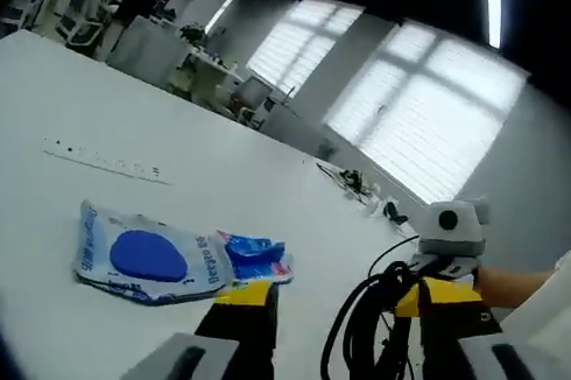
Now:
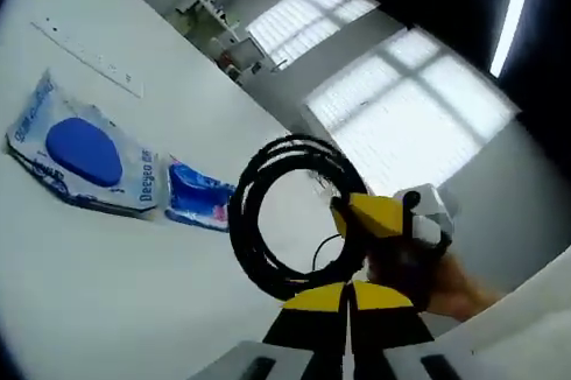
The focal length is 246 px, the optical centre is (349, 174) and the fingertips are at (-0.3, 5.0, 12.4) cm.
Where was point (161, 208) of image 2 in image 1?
[229, 282]
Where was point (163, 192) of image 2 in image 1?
[226, 269]
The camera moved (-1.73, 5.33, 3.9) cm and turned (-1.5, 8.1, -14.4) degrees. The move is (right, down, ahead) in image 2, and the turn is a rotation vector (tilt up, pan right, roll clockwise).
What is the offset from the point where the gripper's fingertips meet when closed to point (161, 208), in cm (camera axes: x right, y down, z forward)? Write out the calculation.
Match in image 1: (229, 282)
Lens distortion: too large to triangulate
Depth ≈ 23.5 cm
Right of the camera ≈ -23.0 cm
Down from the camera ≈ 4.2 cm
Offset = (right, down, depth) - fingertips = (-23.0, 4.2, 23.5) - (-0.3, 5.0, 12.4) = (-22.7, -0.8, 11.1) cm
Between the fingers? no
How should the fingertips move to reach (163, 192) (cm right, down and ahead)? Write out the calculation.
Match in image 1: (226, 269)
Lens distortion: too large to triangulate
Depth ≈ 23.1 cm
Right of the camera ≈ -22.0 cm
Down from the camera ≈ 2.2 cm
Offset = (right, down, depth) - fingertips = (-22.0, 2.2, 23.1) - (-0.3, 5.0, 12.4) = (-21.7, -2.8, 10.7) cm
Between the fingers? no
